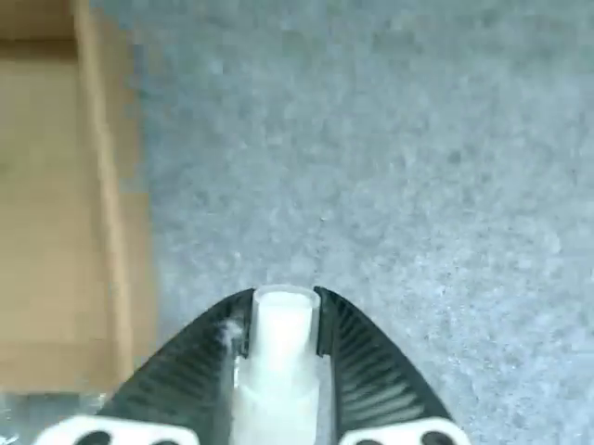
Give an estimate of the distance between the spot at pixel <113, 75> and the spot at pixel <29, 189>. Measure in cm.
Roughly 7.6 centimeters
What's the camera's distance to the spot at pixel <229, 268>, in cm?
Roughly 20.2 centimeters
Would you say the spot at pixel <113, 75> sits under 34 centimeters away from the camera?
Yes
